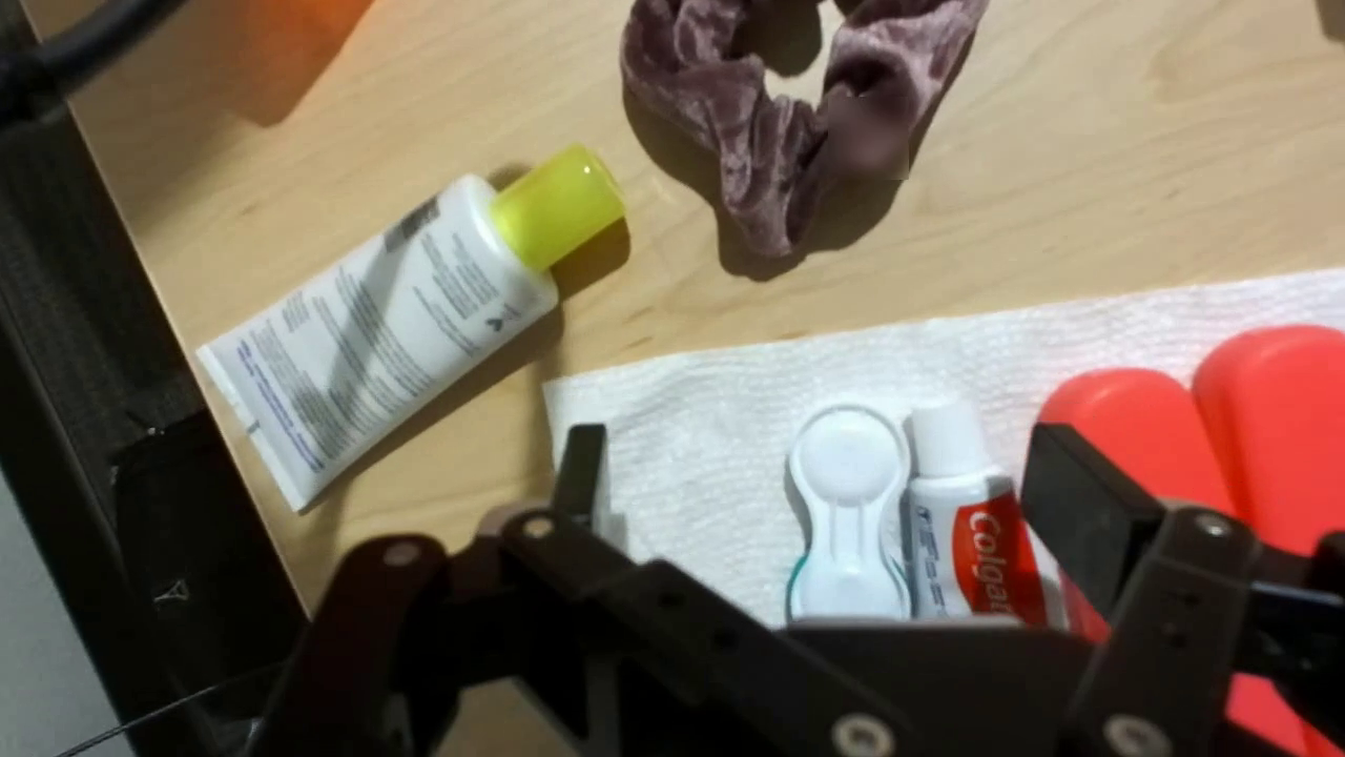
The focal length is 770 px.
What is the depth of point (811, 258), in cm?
20.7
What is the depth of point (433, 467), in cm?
21.8
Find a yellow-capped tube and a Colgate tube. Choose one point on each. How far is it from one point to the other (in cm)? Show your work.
Yellow-capped tube: at (377, 338), depth: about 19.7 cm
Colgate tube: at (972, 543), depth: about 19.0 cm
Gap in the image plane: about 15.7 cm
Depth gap = 19.7 - 19.0 = 0.7 cm
Straight-line distance = sqrt(gap in the image plane^2 + depth gap^2) = sqrt(15.7^2 + 0.7^2) = 15.7 cm
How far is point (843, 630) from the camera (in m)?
0.098
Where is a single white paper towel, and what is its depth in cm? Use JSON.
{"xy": [682, 442], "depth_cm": 21.0}
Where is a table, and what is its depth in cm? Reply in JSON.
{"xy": [1156, 220], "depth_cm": 19.9}
